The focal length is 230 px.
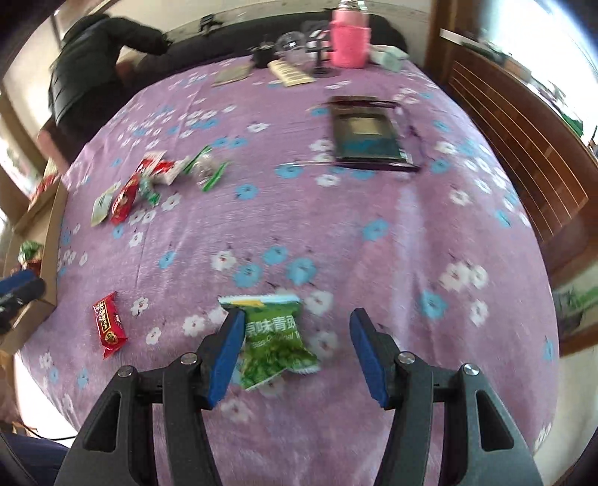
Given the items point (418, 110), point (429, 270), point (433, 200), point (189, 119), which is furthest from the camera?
point (189, 119)

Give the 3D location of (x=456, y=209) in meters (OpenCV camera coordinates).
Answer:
(0.145, -0.040, 0.171)

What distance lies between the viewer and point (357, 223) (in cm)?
18.0

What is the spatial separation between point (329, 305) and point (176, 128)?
1.185 ft

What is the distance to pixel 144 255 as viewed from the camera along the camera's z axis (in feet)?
0.620

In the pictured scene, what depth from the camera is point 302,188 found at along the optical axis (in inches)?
8.09

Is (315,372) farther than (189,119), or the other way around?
(189,119)

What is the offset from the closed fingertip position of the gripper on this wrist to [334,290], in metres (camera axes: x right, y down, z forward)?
(0.024, -0.011, 0.026)

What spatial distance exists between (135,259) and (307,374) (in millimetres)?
191

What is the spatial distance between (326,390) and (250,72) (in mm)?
584

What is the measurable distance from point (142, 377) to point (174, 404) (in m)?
0.027

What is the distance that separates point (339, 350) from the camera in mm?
136

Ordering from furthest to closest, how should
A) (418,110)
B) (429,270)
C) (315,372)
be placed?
1. (418,110)
2. (429,270)
3. (315,372)

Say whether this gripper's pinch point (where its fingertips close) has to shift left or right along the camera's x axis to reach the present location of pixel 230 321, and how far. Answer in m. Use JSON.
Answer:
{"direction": "left", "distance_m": 0.034}

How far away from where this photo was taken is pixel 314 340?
0.141 metres

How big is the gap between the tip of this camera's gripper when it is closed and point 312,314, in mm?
22

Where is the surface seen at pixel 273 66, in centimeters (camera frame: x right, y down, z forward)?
(-5.3, -38.9, 36.1)

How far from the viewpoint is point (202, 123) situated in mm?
293

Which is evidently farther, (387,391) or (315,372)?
(315,372)

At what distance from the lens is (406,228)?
17.1 cm

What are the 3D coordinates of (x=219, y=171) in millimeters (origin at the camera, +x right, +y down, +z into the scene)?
(-81, -84, 216)

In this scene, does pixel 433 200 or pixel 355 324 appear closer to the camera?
pixel 355 324

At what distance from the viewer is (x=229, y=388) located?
0.129 metres

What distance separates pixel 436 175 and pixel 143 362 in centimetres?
31.5

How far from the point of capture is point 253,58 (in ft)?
1.288

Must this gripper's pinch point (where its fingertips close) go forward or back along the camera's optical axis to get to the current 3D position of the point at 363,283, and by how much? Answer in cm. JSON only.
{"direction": "forward", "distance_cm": 2.5}

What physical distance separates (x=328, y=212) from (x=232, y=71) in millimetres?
494
